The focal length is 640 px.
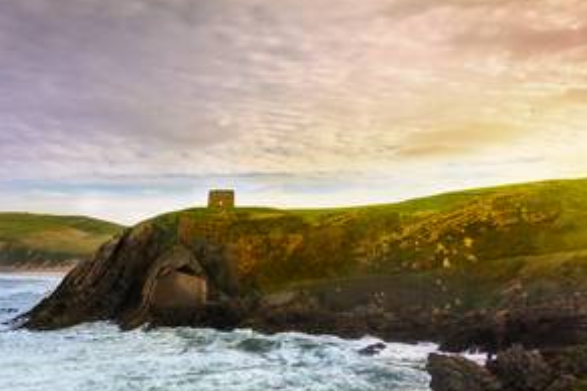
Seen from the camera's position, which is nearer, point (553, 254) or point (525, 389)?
point (525, 389)

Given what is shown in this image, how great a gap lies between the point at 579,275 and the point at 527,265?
639 centimetres

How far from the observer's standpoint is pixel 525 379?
39.5 m

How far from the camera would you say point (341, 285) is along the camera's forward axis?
77269 millimetres

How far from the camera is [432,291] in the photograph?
237ft

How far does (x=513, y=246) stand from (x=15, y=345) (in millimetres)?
58841

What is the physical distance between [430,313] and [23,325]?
47202 mm

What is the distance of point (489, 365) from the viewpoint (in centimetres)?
4344

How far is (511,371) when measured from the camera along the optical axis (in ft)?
133

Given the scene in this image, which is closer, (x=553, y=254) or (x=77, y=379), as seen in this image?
(x=77, y=379)

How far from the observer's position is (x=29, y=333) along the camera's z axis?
69.0 m

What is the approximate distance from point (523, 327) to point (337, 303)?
20.8 meters

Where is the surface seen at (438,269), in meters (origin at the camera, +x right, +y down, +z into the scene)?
(16.60, 8.83, 78.08)

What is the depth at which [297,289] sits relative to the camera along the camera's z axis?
257 feet

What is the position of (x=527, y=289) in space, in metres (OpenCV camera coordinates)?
(22.49, 9.39, 66.48)

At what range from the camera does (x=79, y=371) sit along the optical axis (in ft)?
156

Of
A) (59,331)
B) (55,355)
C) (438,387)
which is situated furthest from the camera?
(59,331)

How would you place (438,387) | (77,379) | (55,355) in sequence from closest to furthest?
(438,387) → (77,379) → (55,355)

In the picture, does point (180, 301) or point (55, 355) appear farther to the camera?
point (180, 301)

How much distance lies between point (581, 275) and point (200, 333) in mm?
38328

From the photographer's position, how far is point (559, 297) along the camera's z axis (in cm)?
6305

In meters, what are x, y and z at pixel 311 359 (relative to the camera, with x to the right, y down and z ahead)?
(1.38, 14.13, 54.78)

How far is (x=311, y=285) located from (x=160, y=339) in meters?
21.7
